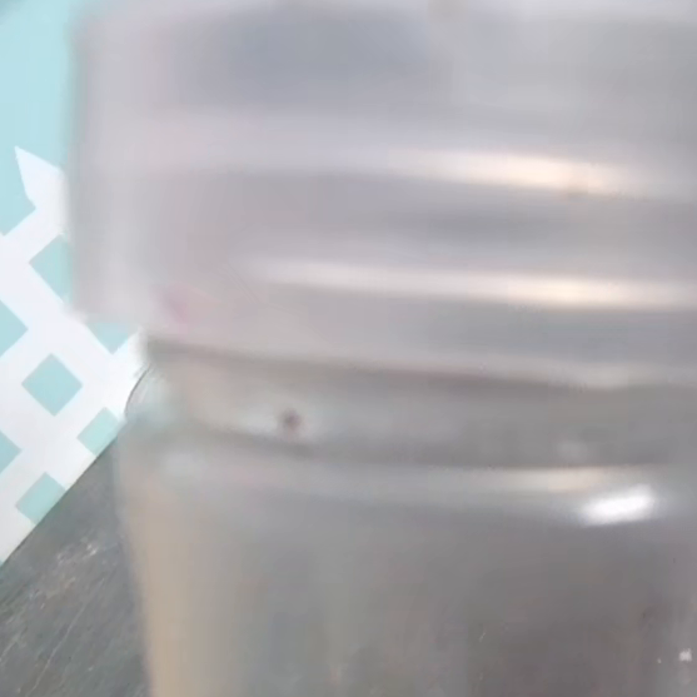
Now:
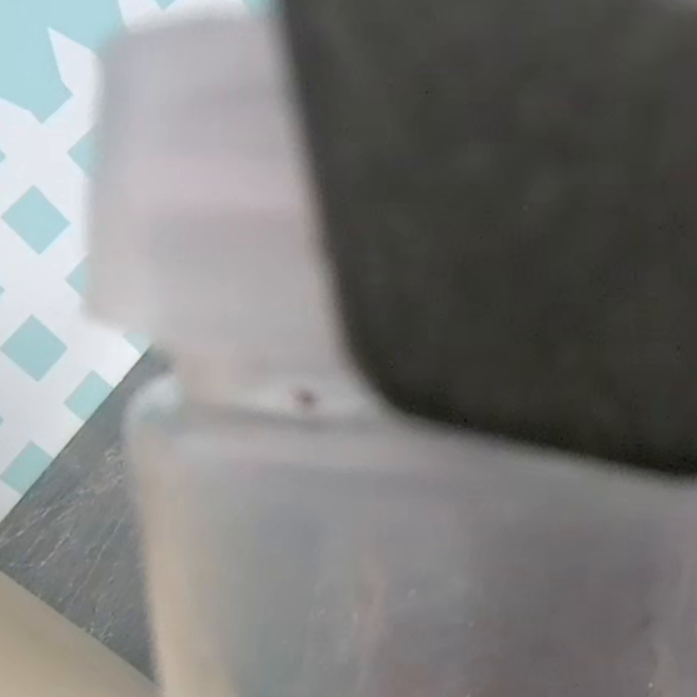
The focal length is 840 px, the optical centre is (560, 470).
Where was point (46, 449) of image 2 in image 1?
out of view
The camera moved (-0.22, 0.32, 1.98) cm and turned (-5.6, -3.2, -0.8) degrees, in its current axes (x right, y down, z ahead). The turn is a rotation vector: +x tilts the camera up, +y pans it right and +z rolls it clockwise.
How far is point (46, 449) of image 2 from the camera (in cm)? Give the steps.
Match in image 1: out of view, so can't triangulate
Depth by eye ~ 57.6 cm
